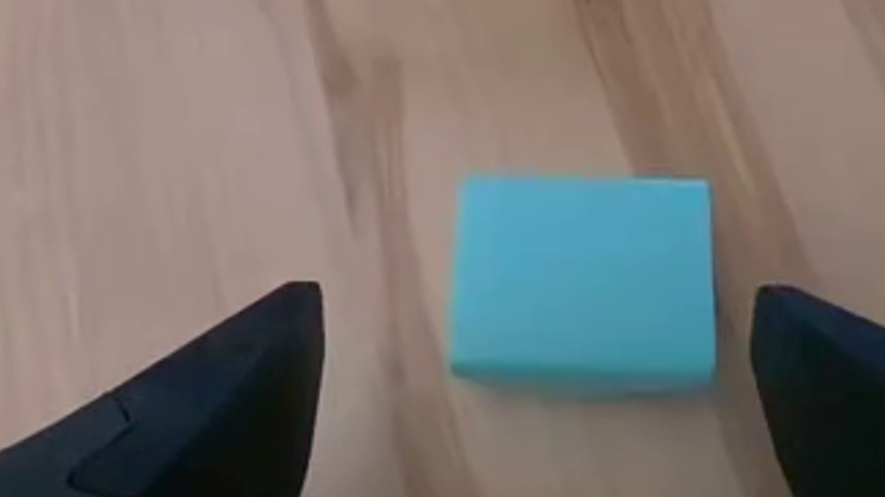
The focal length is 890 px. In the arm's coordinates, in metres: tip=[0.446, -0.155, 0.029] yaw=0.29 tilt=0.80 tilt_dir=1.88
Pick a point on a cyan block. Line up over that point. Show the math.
Cyan block: pixel (585, 277)
Going straight down, the gripper lands at: (536, 361)
Error right in the picture ≈ 0.008 m
Error up in the picture ≈ 0.011 m
Picture right, in the arm's axes = (cos(yaw), sin(yaw)) = (cos(0.29), sin(0.29)) = (0.958, 0.286)
Picture up, in the arm's axes = (-sin(yaw), cos(yaw)) = (-0.286, 0.958)
Move = error right × picture right + error up × picture up = 0.008 × (0.958, 0.286) + 0.011 × (-0.286, 0.958) = (0.005, 0.013) m
Target = tip + move = (0.446, -0.155) + (0.005, 0.013) = (0.451, -0.142) m
Distance to move = √(0.005² + 0.013²) = 0.014 m
Lined up before the move (within 0.02 m)? 0.014 < 0.02, so yes
